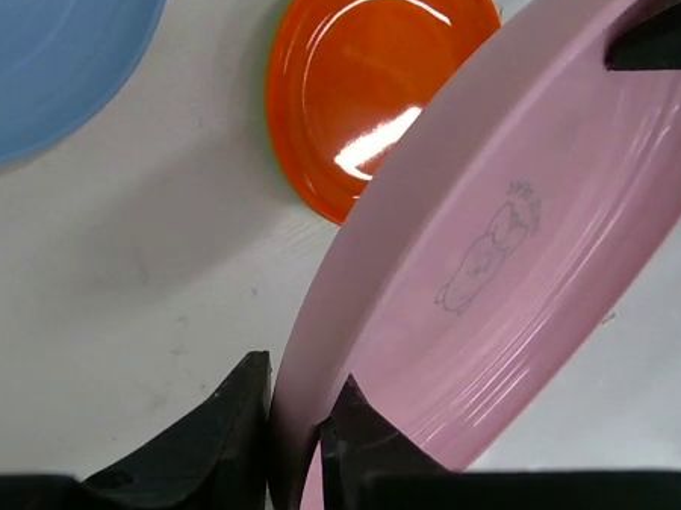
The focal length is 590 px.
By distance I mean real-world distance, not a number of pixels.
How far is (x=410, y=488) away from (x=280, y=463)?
88 mm

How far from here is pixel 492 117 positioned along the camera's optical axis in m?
0.096

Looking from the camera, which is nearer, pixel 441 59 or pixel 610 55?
pixel 610 55

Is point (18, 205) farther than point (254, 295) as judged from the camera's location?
No

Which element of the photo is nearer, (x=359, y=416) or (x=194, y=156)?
(x=359, y=416)

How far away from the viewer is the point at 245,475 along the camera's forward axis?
0.091 m

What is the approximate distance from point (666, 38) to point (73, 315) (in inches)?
10.88

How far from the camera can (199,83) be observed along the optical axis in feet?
0.974

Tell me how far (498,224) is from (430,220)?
3.83 inches

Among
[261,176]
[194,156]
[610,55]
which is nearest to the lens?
[610,55]

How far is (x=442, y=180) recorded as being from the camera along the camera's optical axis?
0.312ft

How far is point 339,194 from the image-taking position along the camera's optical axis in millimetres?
333

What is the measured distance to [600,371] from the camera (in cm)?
52.4

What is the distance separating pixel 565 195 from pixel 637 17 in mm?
63

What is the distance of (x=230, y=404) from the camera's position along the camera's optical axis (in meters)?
0.103

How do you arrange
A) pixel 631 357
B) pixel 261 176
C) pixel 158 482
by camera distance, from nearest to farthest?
pixel 158 482, pixel 261 176, pixel 631 357

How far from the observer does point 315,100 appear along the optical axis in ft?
1.037

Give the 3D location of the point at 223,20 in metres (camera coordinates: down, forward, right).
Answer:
(-0.113, 0.294, -0.057)

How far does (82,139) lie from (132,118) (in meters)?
0.026

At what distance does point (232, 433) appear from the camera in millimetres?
90

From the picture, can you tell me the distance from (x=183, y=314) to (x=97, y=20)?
153 mm

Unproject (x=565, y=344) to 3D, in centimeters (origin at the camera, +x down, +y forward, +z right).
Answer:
(3.7, 24.4, 9.2)

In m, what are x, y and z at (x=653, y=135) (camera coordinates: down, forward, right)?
(-0.040, 0.205, 0.104)
